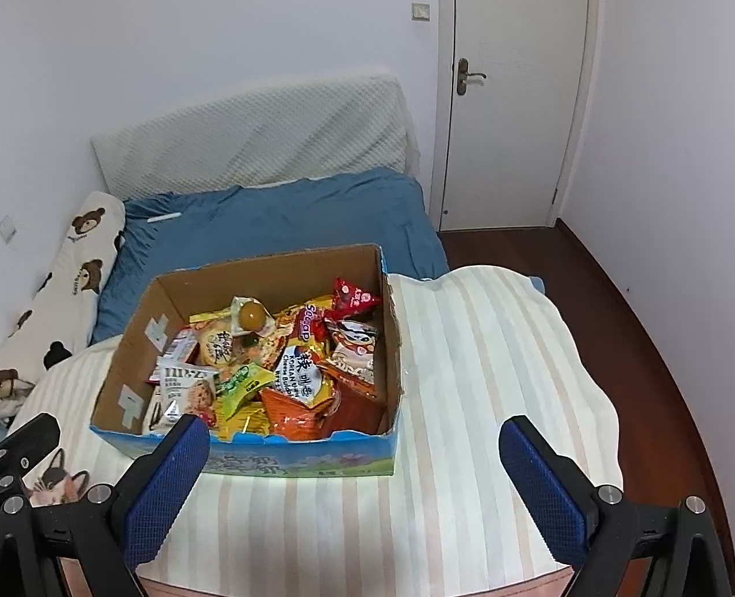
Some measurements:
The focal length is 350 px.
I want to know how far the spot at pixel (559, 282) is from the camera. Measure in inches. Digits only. 68
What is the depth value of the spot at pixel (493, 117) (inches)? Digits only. 68
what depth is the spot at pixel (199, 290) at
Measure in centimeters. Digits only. 48
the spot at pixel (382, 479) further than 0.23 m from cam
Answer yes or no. yes
